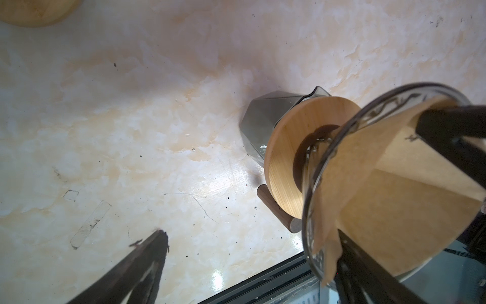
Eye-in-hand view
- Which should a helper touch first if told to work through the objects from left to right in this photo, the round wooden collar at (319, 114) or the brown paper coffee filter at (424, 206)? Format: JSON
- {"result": "the round wooden collar"}
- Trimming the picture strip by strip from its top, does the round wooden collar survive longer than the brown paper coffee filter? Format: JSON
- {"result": "no"}
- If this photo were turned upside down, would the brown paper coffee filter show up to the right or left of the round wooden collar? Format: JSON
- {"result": "left"}
